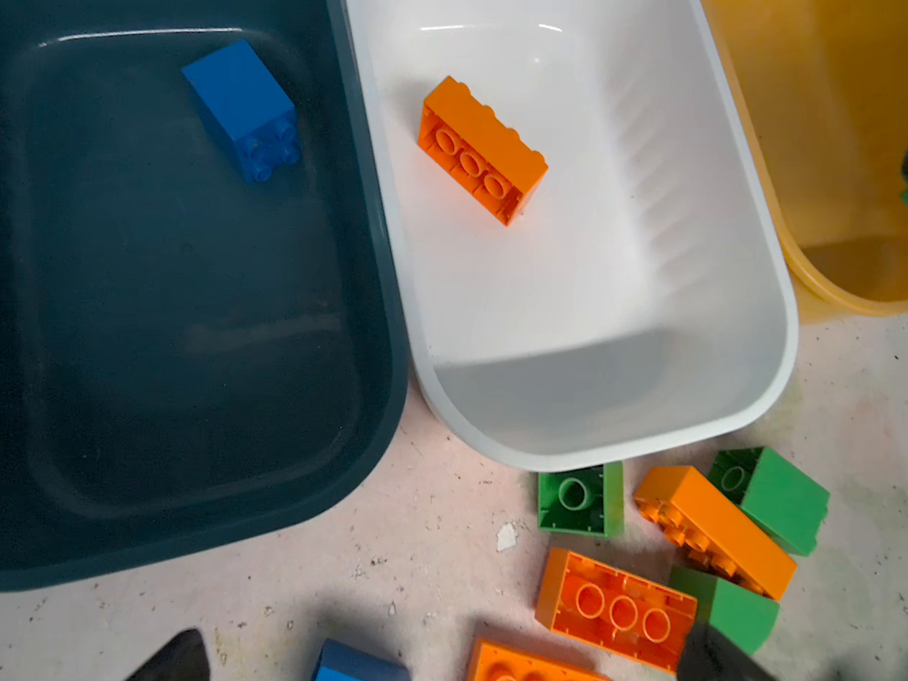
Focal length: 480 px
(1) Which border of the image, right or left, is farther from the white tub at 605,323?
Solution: left
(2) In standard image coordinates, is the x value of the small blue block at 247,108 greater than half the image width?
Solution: no
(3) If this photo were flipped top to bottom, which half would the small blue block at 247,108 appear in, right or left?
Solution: left
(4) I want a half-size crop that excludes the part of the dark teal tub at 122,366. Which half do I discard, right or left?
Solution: left
